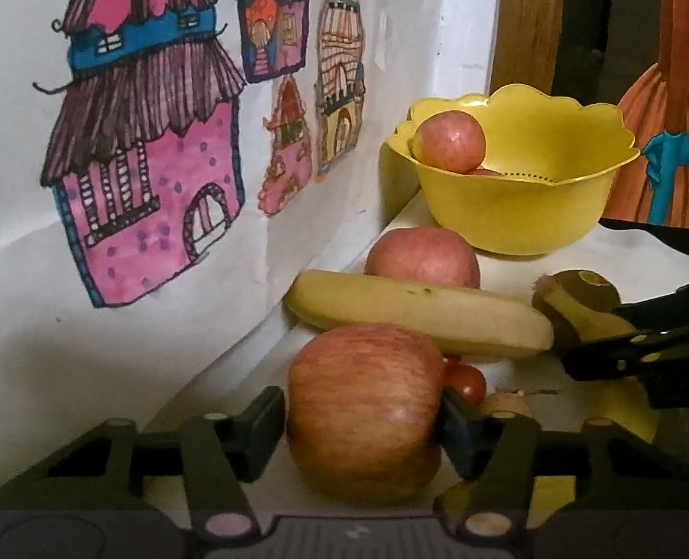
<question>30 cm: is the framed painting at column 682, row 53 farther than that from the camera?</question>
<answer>yes</answer>
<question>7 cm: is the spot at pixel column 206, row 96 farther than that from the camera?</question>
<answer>yes</answer>
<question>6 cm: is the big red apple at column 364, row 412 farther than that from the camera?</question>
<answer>yes</answer>
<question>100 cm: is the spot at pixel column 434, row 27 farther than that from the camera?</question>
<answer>no</answer>
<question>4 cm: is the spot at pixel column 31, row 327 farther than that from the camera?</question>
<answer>yes</answer>
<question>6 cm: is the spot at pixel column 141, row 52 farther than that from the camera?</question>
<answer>yes</answer>
